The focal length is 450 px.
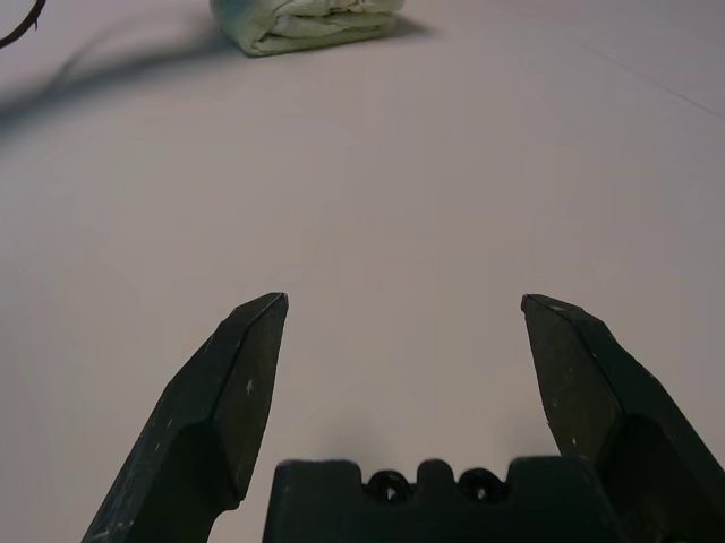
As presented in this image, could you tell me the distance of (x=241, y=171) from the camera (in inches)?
11.52

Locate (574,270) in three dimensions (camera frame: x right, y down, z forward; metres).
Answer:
(0.123, -0.001, 0.252)

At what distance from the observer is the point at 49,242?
238 millimetres

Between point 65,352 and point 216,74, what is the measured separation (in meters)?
0.287

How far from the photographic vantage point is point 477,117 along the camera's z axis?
367mm

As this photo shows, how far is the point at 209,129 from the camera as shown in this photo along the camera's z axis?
0.326m

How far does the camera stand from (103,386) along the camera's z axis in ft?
0.608

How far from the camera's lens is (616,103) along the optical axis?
407 millimetres

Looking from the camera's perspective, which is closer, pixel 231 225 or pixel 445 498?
pixel 445 498

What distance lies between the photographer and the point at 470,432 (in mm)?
181

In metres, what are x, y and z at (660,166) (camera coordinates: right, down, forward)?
(0.232, -0.082, 0.337)

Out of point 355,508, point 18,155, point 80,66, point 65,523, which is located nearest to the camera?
point 355,508

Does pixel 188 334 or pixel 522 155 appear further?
pixel 522 155

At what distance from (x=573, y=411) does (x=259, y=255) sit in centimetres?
18.3

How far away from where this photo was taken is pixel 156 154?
300 millimetres

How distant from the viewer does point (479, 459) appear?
17.4cm

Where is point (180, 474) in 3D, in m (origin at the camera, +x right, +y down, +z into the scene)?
(-0.029, 0.033, 0.073)

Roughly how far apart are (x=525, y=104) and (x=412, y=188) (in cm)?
17.6

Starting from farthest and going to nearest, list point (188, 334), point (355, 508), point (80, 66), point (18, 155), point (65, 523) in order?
point (80, 66)
point (18, 155)
point (188, 334)
point (65, 523)
point (355, 508)

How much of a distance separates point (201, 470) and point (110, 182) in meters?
0.252

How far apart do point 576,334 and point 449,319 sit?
12.2cm

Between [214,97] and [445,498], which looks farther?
[214,97]

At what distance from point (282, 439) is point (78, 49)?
1.379 ft
